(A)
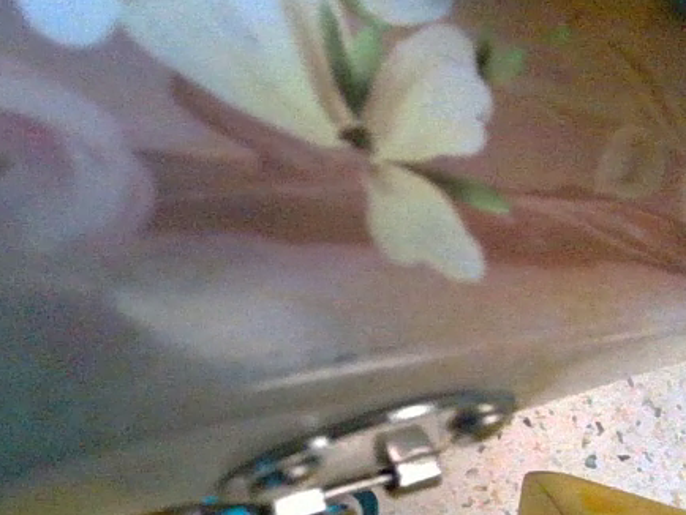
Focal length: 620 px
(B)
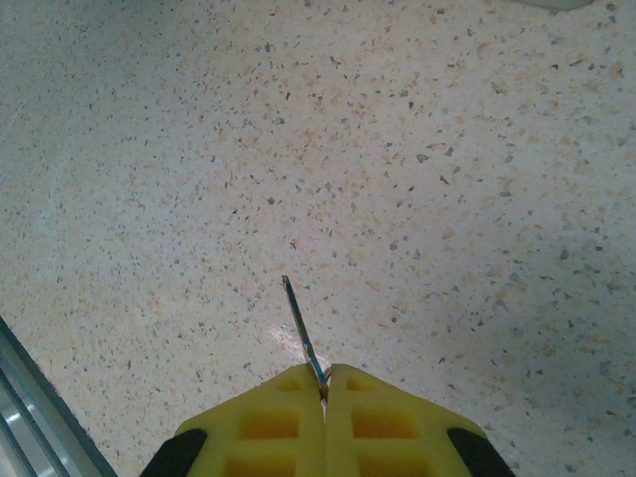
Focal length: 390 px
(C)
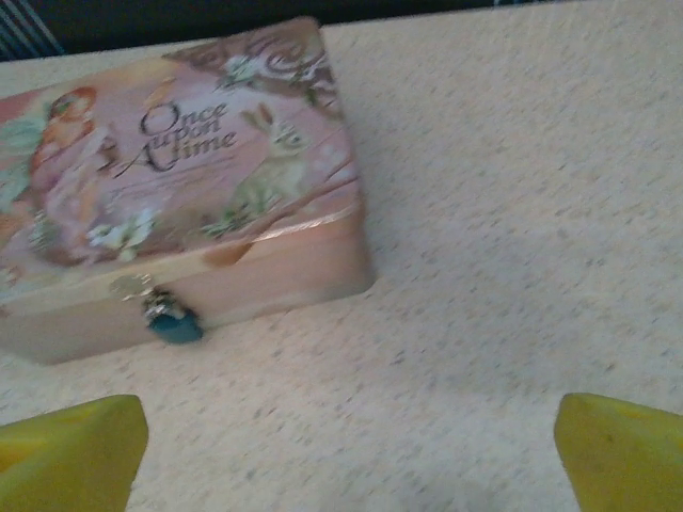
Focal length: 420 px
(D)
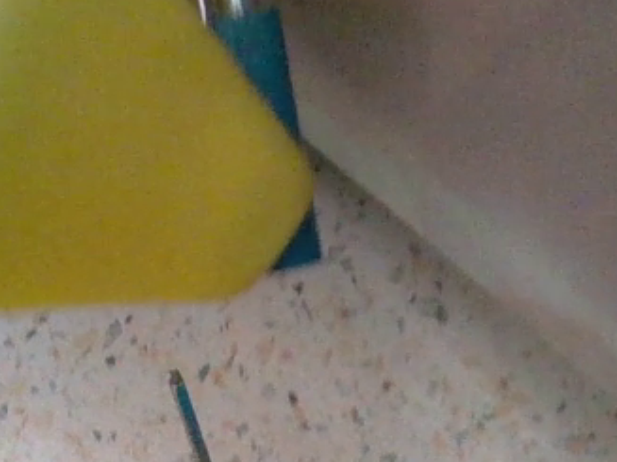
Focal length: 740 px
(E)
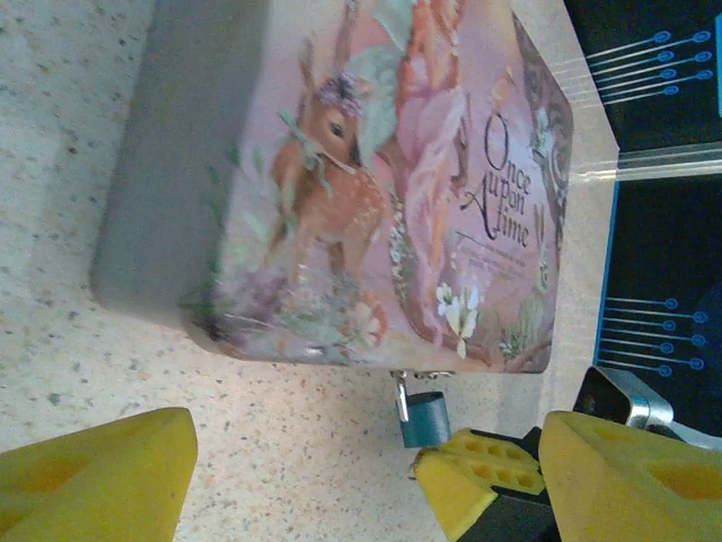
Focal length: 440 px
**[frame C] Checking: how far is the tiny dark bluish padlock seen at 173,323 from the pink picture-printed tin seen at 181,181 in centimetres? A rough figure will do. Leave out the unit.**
8

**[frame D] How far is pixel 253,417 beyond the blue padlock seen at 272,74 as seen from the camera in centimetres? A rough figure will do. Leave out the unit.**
6

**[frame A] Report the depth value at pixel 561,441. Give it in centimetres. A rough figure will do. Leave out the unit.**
15

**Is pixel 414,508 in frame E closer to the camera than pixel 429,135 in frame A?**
No.

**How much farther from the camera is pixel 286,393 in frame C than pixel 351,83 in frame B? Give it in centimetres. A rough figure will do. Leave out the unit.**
8

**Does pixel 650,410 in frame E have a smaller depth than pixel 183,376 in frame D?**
No.

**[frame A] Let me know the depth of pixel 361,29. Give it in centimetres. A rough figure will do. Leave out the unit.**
5

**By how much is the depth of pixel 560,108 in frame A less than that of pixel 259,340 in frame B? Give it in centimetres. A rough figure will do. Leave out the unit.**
13

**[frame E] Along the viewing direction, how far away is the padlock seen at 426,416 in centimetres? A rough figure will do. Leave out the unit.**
22

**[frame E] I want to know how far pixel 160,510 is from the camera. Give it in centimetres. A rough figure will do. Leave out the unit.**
8

